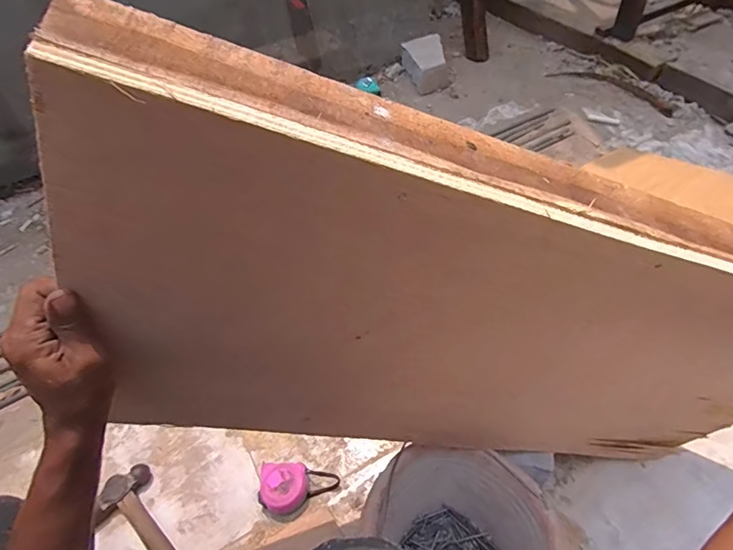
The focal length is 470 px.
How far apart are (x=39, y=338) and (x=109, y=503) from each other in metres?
0.61

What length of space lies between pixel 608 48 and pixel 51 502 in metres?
1.97

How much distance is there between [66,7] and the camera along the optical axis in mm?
233

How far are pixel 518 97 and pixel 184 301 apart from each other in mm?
1548

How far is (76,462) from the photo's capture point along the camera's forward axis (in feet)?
1.18

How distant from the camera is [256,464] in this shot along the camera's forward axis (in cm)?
85.3

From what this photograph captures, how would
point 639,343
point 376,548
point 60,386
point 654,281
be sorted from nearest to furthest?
point 60,386
point 654,281
point 376,548
point 639,343

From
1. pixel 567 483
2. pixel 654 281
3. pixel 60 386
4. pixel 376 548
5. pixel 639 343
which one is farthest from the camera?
pixel 567 483

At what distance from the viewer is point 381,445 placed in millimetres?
853

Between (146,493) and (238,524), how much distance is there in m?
0.18

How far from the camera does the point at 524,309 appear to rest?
393 millimetres

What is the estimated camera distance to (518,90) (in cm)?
164.1

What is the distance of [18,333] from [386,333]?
0.27 m

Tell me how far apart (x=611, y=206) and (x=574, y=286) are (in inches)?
2.67

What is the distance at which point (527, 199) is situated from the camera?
0.31 meters

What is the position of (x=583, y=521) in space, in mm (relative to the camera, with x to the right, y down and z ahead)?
(347, 394, 753)

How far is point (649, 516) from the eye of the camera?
2.411 feet

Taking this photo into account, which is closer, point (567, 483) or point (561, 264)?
point (561, 264)

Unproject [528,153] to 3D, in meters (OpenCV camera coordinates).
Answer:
(0.122, -0.091, 0.354)

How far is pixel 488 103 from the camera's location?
1607mm

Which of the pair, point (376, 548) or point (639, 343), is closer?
point (376, 548)

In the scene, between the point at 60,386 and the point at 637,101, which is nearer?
the point at 60,386

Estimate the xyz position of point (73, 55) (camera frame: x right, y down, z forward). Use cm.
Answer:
(-13.1, -9.9, 21.1)
